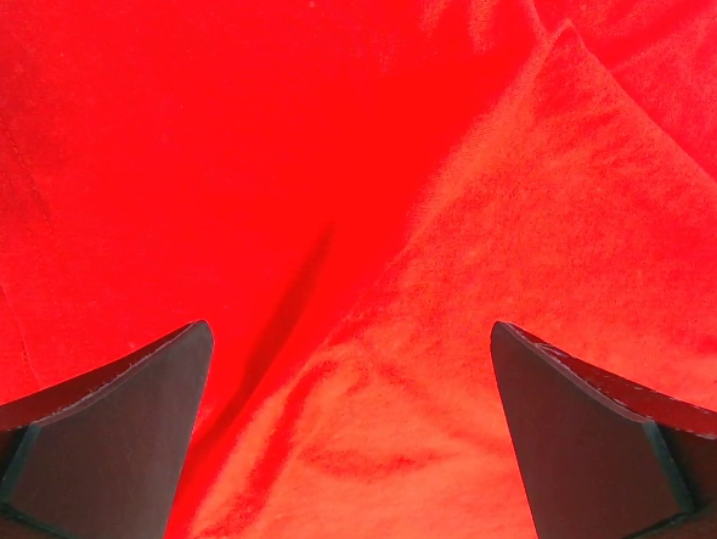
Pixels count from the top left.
Depth to pixel (58, 55), please. Answer in centimetres. Tell me briefly.
Measured from the camera, pixel (58, 55) is 13.9 cm away.

Please determine whether pixel (267, 175) is closer to the camera than pixel (120, 488). Write 1 for yes and 0 for no.
0

How far does the camera sit from pixel (219, 348)? Answer in centimetres. Tell me briefly.
Relative to the camera, pixel (219, 348) sits at a depth of 18.9 cm.

Compute the depth of pixel (289, 222) in camera coordinates. Answer in centimetres. Tell me briefly.
In camera coordinates, pixel (289, 222) has a depth of 18.0 cm.

Can you tell how far pixel (681, 528) is from the camera? Answer in centimetres. Tell me briefly.
Pixel (681, 528) has a depth from the camera of 6.5 cm.

Tell me the distance from the viewpoint to pixel (391, 3). Answer in centimetres. Tell me briefly.
The distance from the camera to pixel (391, 3) is 16.3 cm.

